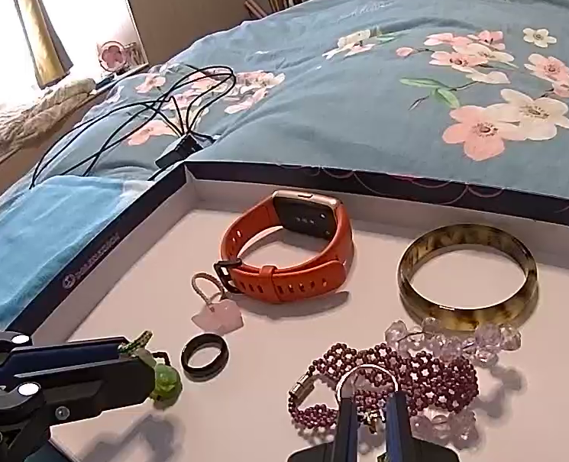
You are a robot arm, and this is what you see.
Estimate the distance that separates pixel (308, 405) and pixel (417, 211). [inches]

4.4 inches

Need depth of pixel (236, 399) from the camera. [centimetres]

18.1 centimetres

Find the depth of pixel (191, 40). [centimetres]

252.7 centimetres

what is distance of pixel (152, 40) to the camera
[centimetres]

233.8 centimetres

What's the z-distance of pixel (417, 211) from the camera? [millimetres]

226 millimetres

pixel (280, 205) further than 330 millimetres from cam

No

